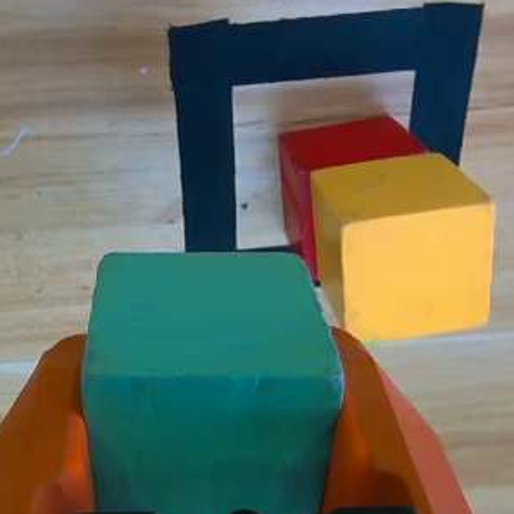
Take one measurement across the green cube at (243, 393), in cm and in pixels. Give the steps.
Actual span ≈ 4.1 cm
Opposite edges: (83, 393), (342, 393)
Span in pixels = 342 - 83 = 259 px
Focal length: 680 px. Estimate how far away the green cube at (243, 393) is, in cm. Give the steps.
Distance = focal length × actual span / span in pixels = 680 × 4.1 / 259 = 10.8 cm
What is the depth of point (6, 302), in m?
0.279
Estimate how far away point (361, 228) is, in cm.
17.4
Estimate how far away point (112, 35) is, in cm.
22.5
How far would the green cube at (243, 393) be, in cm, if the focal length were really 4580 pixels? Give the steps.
Distance = focal length × actual span / span in pixels = 4580 × 4.1 / 259 = 72.5 cm
